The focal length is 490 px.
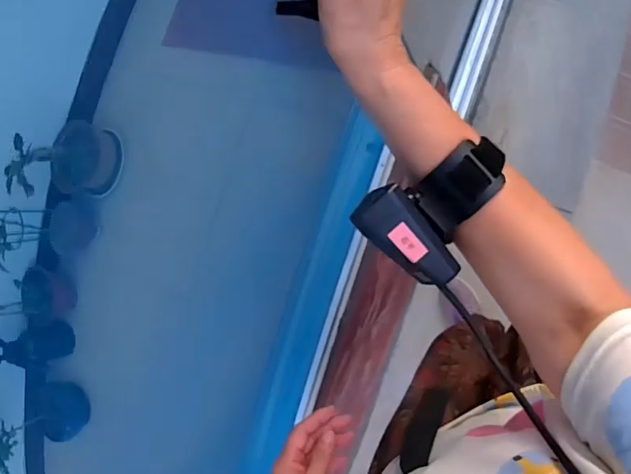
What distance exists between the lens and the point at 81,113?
4.754 ft

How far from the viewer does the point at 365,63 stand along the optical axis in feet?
0.871

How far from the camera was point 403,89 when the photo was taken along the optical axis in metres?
0.269

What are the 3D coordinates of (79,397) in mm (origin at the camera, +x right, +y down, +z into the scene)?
(-892, 563, 1605)

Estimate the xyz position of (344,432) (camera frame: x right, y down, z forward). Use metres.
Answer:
(0.026, 0.202, 0.486)

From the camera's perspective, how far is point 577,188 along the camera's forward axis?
1.193 meters

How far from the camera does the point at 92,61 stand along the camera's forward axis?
142.8cm

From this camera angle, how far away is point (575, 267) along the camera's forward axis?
27.1 centimetres

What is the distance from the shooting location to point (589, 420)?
0.762 ft

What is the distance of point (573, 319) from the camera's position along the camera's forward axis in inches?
10.72

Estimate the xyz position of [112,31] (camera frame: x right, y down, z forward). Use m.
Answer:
(-0.692, -0.679, 1.442)

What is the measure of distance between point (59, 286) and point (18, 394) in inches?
18.48

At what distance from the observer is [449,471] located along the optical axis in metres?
0.310
